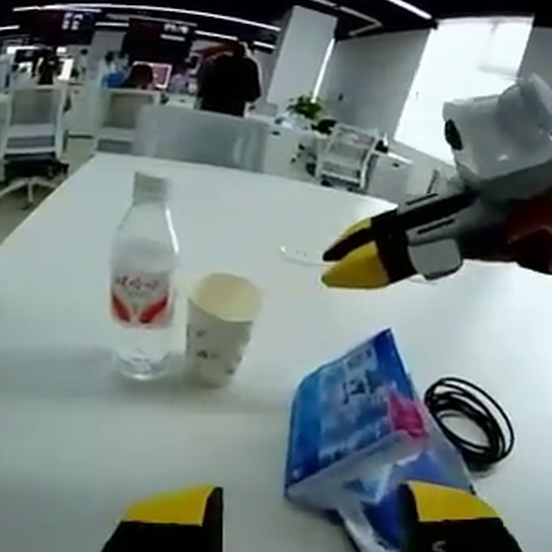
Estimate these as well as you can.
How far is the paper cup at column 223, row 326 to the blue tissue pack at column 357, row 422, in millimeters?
Around 121 millimeters
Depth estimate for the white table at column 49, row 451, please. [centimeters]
Around 21.3 centimeters
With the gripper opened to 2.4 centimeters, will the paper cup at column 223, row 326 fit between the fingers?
No
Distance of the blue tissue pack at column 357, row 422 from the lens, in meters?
Around 0.255 meters
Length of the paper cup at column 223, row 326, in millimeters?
Around 96 millimeters
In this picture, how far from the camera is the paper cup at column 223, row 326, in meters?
Around 0.284 meters
